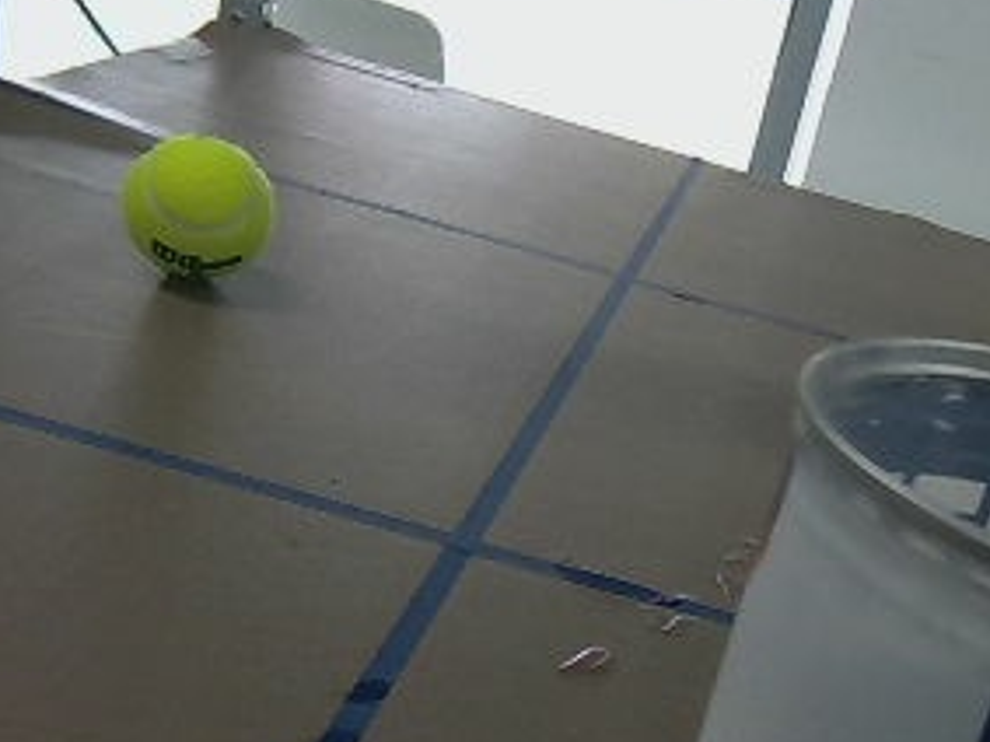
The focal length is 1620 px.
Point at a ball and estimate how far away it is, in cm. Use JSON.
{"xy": [201, 197], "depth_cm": 74.4}
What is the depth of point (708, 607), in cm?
60.5
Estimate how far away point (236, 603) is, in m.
0.522
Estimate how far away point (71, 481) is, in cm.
56.6
